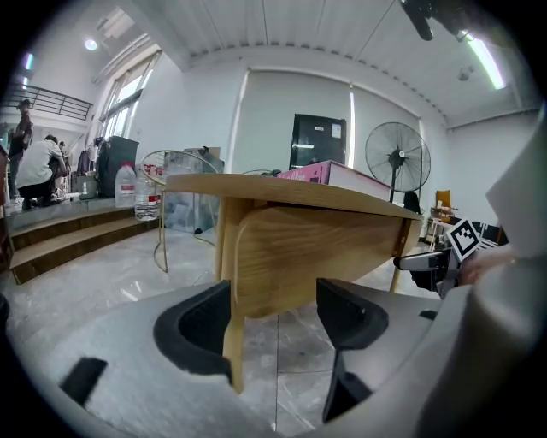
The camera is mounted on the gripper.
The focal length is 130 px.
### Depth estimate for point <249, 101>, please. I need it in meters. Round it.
1.55 m

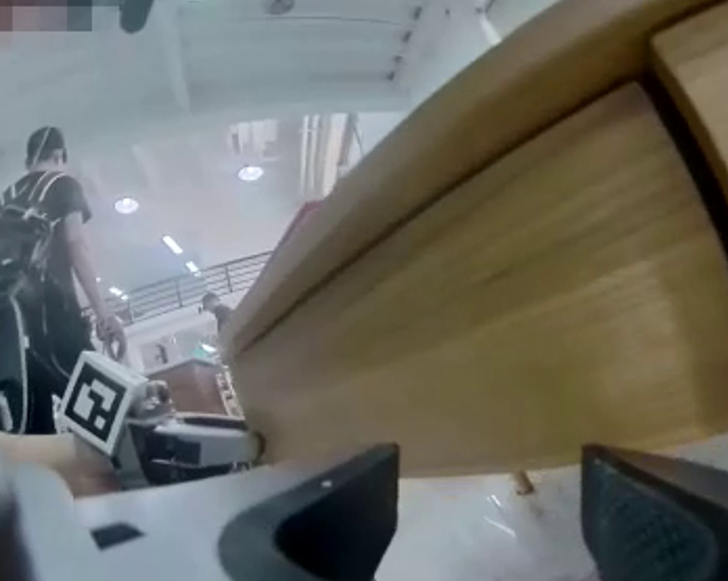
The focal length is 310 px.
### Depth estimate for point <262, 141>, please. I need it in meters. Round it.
6.24 m

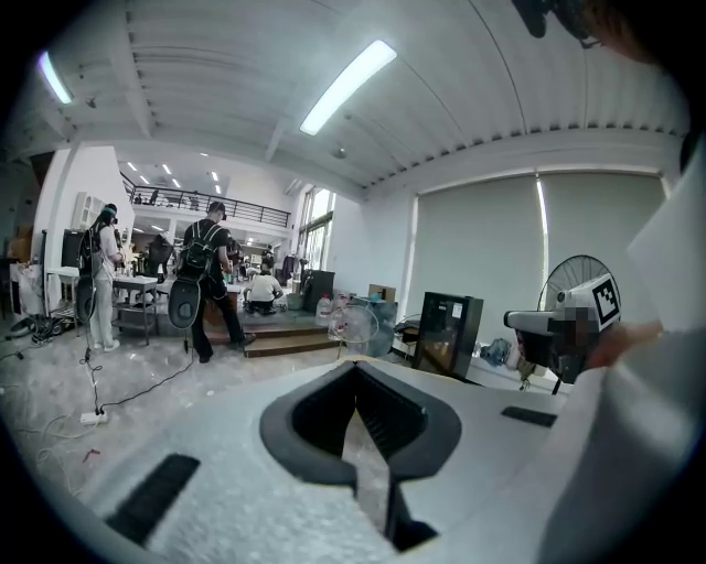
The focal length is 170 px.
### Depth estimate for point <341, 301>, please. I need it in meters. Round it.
2.93 m

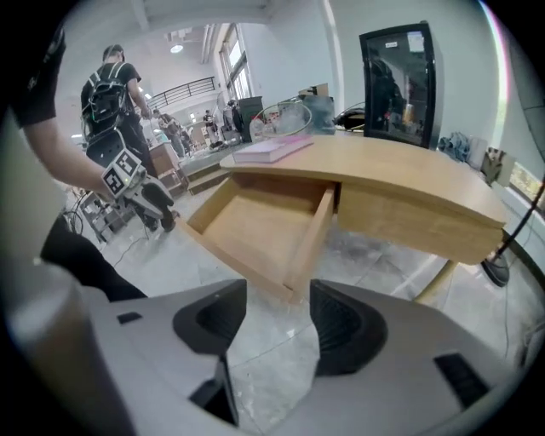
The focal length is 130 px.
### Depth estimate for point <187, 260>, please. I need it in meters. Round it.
0.68 m

